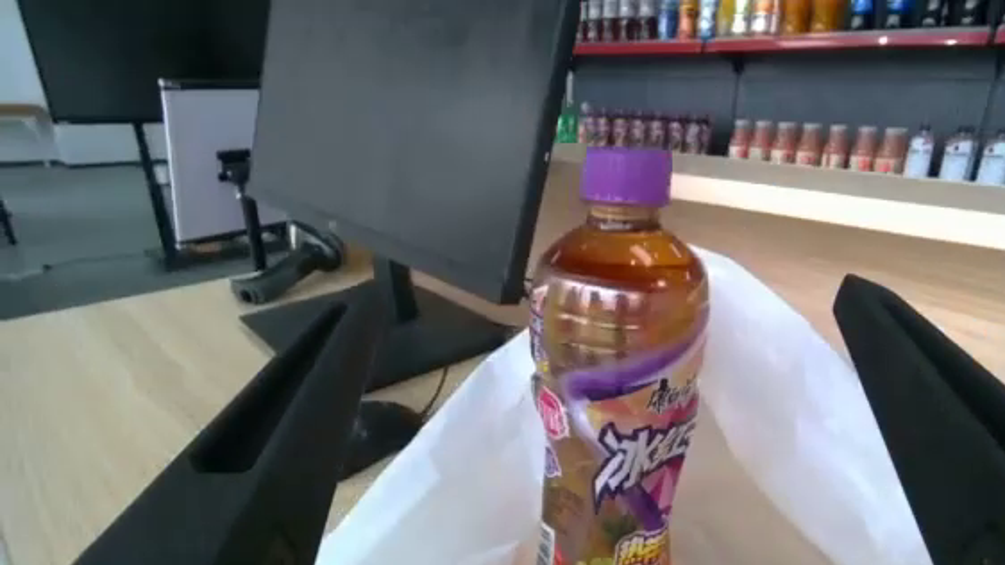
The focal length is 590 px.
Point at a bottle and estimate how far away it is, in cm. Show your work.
Pixel: (616, 412)
Edge pixels: (533, 398), (698, 398)
Apparent size = 698 - 533 = 165 px
Actual size ~ 5.9 cm
Distance from the camera = focal length * actual size / apparent size = 590 * 5.9 / 165 = 21.1 cm
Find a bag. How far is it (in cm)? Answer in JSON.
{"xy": [787, 447], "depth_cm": 27.0}
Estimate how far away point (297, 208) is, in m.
0.593
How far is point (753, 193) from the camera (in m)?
0.401
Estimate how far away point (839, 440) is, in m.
0.248
